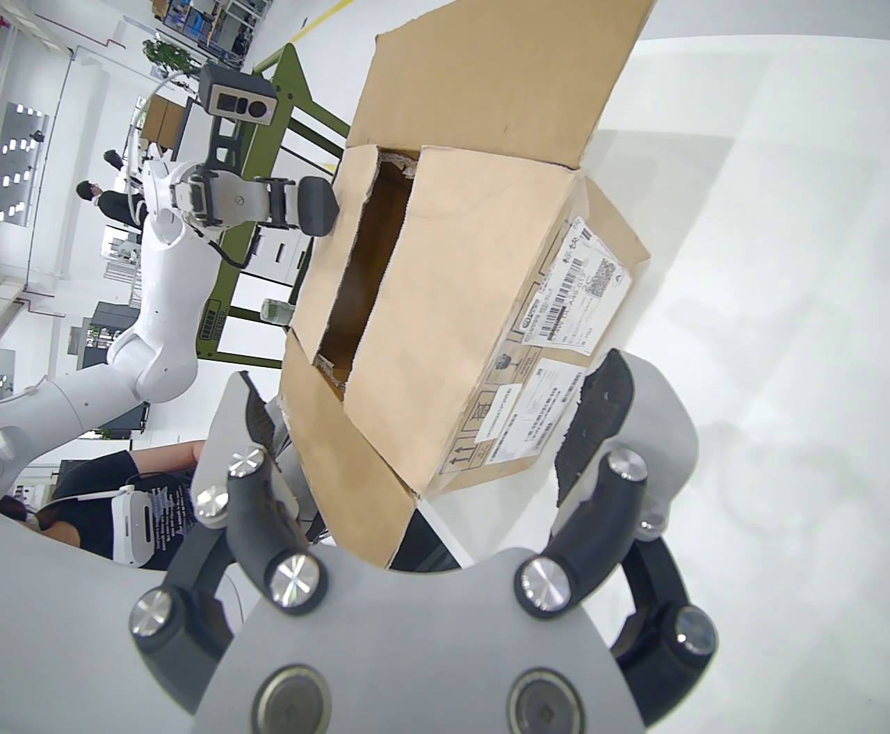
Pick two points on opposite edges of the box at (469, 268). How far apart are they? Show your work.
True size ≈ 29.2 cm
Opposite edges: (334, 228), (614, 312)
Apparent size = √((614 - 334)² + (312 - 228)²) = 292 px
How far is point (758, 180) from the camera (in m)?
0.23
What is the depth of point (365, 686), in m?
0.04
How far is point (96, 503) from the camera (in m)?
0.66
